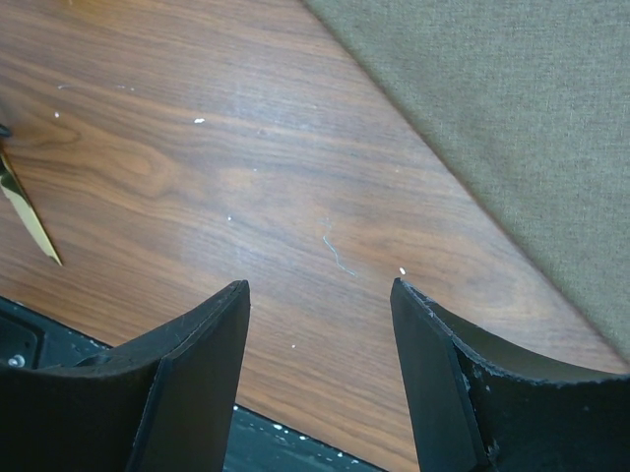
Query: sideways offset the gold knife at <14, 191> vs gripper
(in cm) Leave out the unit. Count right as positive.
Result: -30.5
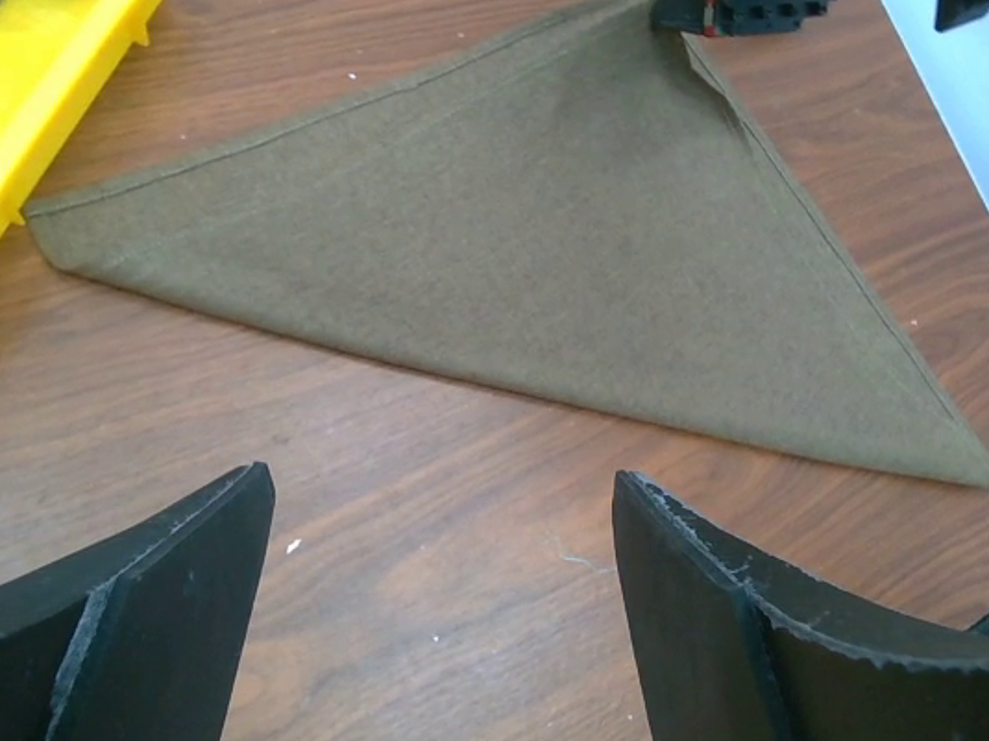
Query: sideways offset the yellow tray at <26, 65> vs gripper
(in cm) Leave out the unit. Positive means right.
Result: -23.0
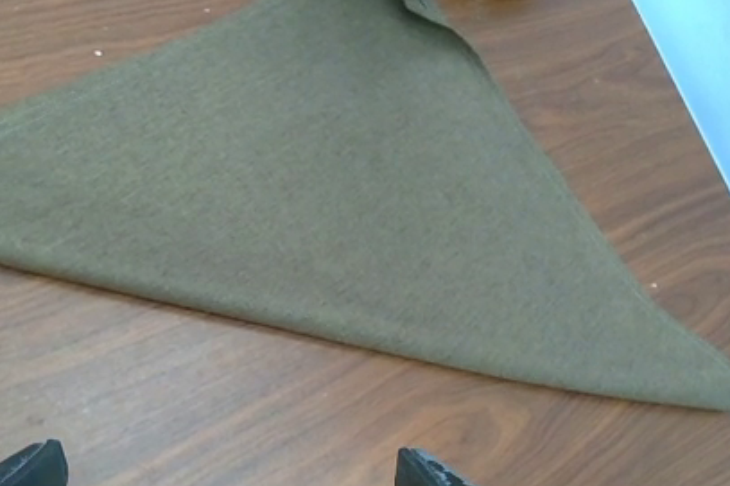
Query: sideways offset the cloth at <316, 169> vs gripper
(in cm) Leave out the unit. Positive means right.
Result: 4.4
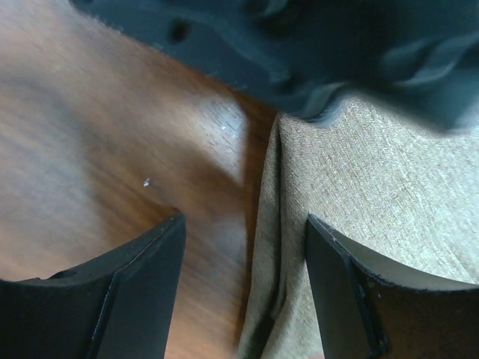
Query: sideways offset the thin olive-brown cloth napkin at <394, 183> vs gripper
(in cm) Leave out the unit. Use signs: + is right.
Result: 9.8
